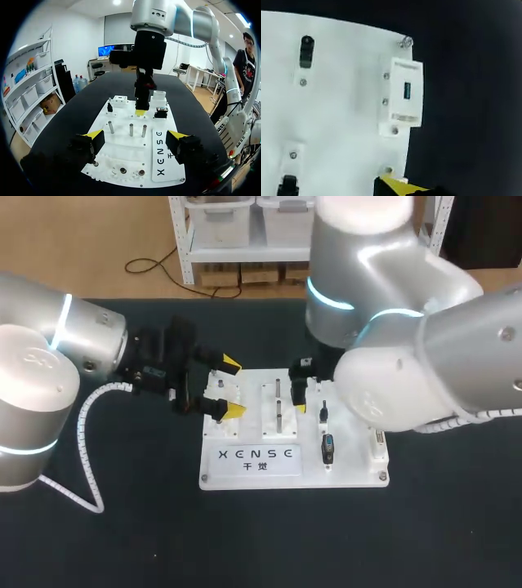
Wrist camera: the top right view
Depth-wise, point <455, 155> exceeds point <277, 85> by 7 cm.
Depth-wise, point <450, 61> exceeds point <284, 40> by 7 cm.
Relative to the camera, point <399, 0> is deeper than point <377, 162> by 5 cm.
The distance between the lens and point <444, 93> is 20 cm.
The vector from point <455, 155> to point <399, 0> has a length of 17 cm.
